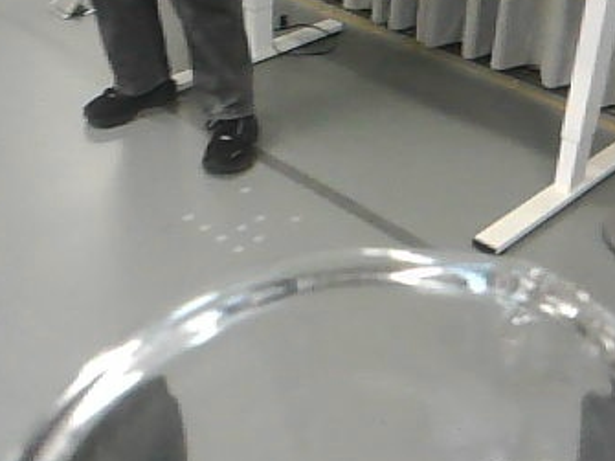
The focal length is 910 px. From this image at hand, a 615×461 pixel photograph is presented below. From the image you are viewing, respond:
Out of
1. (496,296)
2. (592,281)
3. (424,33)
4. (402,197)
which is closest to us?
(496,296)

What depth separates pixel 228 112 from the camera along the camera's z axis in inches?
83.48

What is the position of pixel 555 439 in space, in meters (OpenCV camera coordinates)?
(0.028, 0.024, 0.101)

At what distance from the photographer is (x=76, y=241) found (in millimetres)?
1874

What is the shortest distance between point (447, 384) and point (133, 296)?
1660mm

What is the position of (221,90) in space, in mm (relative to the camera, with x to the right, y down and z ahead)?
(-198, -322, 2104)

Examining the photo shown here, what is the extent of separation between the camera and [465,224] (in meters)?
1.93

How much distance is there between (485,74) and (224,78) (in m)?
0.83

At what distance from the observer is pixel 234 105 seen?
6.971 ft

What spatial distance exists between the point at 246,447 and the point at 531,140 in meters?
2.23

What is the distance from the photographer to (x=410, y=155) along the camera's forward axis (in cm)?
217.9

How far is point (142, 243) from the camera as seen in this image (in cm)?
187.1

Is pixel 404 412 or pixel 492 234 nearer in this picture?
pixel 404 412

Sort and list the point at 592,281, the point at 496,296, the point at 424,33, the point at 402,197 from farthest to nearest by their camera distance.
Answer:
the point at 424,33
the point at 402,197
the point at 592,281
the point at 496,296

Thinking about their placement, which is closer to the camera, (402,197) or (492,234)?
(492,234)

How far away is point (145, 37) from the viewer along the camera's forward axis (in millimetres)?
2231

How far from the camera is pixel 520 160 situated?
2162 mm

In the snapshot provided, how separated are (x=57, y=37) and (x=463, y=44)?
3.869 ft

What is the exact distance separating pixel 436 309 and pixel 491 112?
2.33m

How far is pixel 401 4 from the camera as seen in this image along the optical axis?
268.6 cm

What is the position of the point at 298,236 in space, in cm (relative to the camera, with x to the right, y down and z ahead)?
(-1.9, 1.1, 189.4)

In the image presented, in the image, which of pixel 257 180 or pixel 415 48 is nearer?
pixel 257 180

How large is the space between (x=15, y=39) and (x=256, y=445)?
2.78 meters
